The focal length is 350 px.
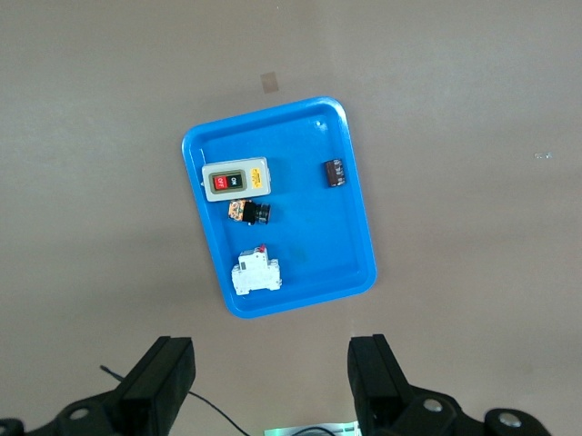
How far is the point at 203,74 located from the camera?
0.560 metres

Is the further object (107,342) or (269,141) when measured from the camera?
(107,342)

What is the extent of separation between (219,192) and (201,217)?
0.062 m

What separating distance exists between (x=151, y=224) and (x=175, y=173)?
0.098 m

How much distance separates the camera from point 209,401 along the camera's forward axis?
0.672 metres

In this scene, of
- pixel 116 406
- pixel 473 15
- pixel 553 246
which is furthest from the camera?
pixel 553 246

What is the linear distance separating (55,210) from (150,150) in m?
0.196

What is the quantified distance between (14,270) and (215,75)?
489mm

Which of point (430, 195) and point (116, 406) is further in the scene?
point (430, 195)

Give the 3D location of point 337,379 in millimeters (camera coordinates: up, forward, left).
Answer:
(-300, 669, -84)

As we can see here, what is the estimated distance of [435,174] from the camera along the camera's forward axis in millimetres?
599

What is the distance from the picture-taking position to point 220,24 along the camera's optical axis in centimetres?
54.7

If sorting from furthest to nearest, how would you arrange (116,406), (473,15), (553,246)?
(553,246) → (473,15) → (116,406)

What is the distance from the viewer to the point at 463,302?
645mm

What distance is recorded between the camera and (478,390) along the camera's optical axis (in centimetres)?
68.1

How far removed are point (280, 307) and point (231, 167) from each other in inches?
9.86

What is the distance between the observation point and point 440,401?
0.429ft

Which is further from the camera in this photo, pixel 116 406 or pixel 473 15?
pixel 473 15

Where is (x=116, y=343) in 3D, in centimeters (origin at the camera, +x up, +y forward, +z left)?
(-22.5, 64.4, 32.6)

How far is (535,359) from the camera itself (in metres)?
0.671

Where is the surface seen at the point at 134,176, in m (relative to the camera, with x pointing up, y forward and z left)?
(0.076, 0.588, 0.268)

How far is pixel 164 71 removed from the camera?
55.8 cm

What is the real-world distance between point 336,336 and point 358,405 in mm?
510
